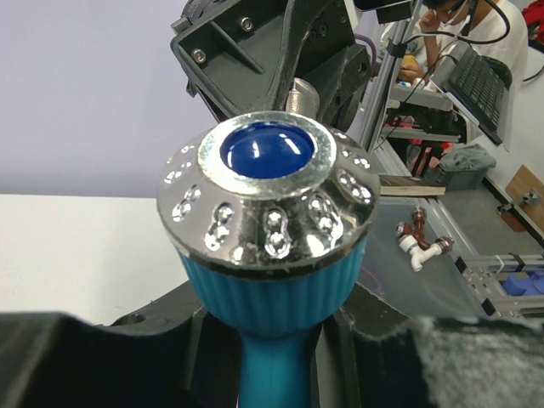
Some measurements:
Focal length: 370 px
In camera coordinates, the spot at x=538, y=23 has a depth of 2.29 m.
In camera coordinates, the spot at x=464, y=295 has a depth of 0.77 m.
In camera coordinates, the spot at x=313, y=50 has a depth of 0.22 m.
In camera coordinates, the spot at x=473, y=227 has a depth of 2.36 m.
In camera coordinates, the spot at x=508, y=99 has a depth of 0.76 m.
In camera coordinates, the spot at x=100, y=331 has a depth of 0.04 m.
